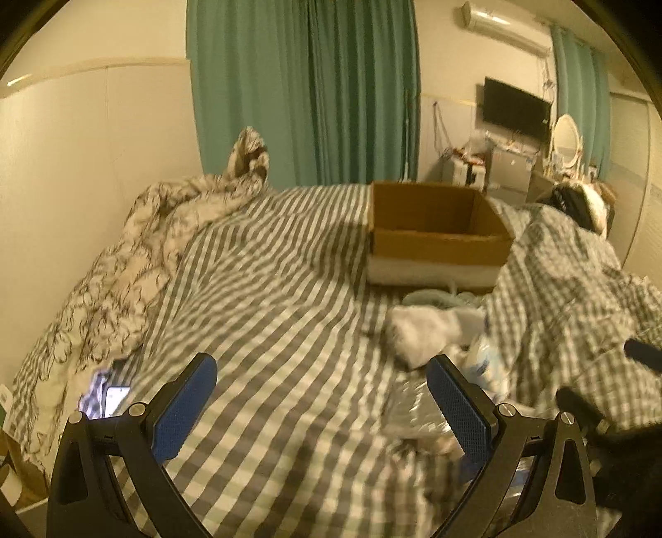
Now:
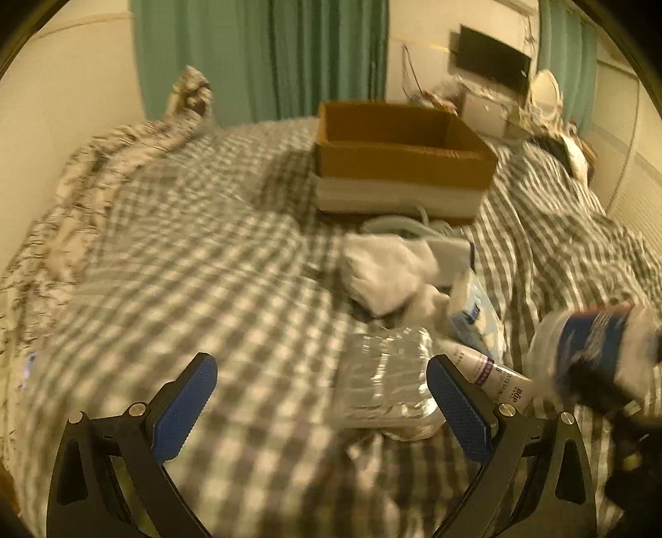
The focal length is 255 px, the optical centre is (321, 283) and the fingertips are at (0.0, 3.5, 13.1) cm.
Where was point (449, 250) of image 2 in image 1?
[469, 318]
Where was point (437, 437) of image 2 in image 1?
[454, 453]
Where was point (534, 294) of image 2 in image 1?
[537, 349]
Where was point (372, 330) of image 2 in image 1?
[410, 378]
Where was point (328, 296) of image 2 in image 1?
[377, 351]
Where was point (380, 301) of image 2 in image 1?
[417, 357]
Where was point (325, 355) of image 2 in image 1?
[376, 394]
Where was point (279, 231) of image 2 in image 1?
[340, 298]
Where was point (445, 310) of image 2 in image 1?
[464, 363]
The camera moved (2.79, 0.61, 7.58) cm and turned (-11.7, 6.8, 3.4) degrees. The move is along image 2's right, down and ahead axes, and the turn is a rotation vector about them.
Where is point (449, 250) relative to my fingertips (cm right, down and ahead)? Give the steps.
In image 1: (469, 318)
Lens distortion: too large to triangulate
Estimated depth ~ 21.1 cm
Right of the camera ~ 11.8 cm
Down from the camera ~ -3.0 cm
Offset = (right, down, depth) - fingertips = (11.8, -3.0, 21.1) - (0.0, 3.5, 13.1) = (11.8, -6.5, 8.0) cm
Would the fingertips close on that exact spot? no
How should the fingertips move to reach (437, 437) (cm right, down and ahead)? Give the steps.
In image 1: (454, 453)
Lens distortion: too large to triangulate
Estimated depth ~ 13.9 cm
Right of the camera ~ 8.1 cm
Down from the camera ~ 10.7 cm
Offset = (right, down, depth) - fingertips = (8.1, 10.7, 13.9) - (0.0, 3.5, 13.1) = (8.1, 7.2, 0.8) cm
Would the fingertips close on that exact spot? no
